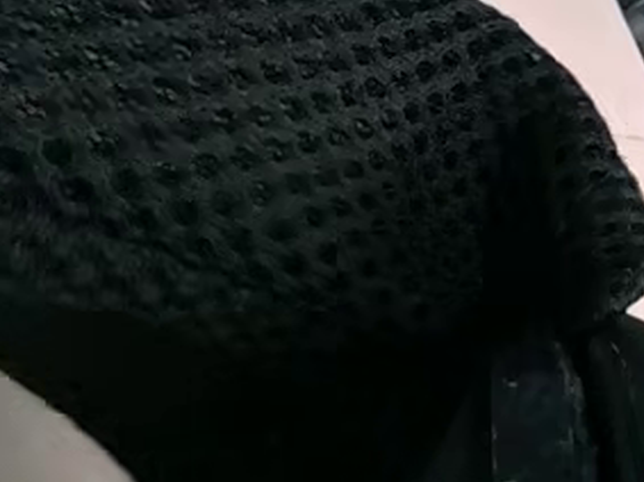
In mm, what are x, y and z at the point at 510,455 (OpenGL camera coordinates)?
(14, -16, -65)

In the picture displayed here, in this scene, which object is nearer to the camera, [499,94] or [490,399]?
[490,399]

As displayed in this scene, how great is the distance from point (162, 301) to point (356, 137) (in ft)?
0.079

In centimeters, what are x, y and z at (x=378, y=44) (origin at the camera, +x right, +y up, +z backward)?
(0.6, 2.0, -9.3)

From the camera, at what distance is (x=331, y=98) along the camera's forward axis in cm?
8.9

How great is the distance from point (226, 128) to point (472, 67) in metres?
0.028

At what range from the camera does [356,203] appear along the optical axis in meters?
0.089

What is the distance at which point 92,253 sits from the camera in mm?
80

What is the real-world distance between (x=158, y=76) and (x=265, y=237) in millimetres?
17

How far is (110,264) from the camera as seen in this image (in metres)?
0.081

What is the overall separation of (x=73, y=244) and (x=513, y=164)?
0.140ft

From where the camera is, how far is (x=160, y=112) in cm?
8.3

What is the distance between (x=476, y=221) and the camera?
9.3 centimetres

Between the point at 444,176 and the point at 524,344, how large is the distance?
0.077 feet

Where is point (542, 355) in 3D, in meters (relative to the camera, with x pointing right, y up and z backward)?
(0.019, -0.010, -0.074)

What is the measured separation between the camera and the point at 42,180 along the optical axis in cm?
7.8

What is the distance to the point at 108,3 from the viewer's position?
3.32 inches

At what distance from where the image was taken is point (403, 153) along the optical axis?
91 mm

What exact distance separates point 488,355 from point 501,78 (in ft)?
0.114

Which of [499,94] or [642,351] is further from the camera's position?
[499,94]
